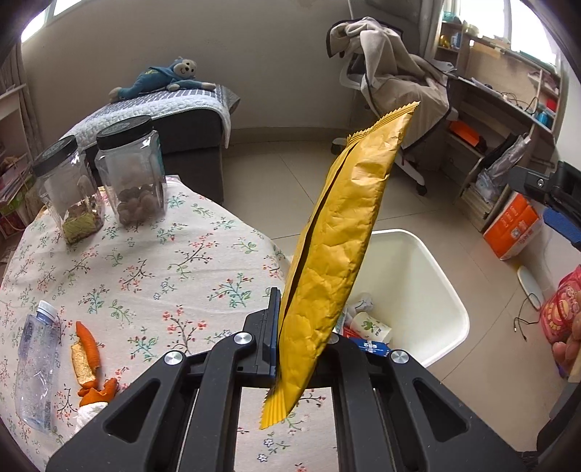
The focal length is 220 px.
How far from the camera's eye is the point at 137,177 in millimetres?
260

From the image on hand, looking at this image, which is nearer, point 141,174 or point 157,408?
point 157,408

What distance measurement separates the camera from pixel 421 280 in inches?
13.33

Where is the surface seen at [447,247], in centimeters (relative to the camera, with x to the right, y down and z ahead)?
(67.0, 2.8, 75.4)

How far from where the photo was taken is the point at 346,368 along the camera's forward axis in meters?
0.062

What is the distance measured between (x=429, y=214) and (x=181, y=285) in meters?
1.046

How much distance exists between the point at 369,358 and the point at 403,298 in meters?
0.378

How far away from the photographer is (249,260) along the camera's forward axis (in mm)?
285

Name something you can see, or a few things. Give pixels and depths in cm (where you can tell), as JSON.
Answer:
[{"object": "floral tablecloth", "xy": [163, 268], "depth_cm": 25.9}, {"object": "white trash bin", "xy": [429, 261], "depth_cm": 32.1}, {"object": "crushed plastic bottle", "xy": [36, 367]}, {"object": "white tissue", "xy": [90, 412]}, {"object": "blue plush monkey", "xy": [163, 78], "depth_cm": 58.1}, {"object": "yellow snack wrapper", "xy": [345, 232], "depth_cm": 6.3}]

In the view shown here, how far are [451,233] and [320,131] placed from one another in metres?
0.948

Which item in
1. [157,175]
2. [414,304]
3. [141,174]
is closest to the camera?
[141,174]

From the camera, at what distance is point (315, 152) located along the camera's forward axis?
1154 millimetres

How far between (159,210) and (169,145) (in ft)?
0.948

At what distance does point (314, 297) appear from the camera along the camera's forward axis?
6.5cm

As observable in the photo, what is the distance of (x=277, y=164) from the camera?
1011mm

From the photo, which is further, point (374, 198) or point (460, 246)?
point (460, 246)

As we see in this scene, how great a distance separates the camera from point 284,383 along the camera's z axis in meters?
0.065

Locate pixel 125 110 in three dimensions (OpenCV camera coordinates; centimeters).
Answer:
(-44.0, -35.6, 41.7)
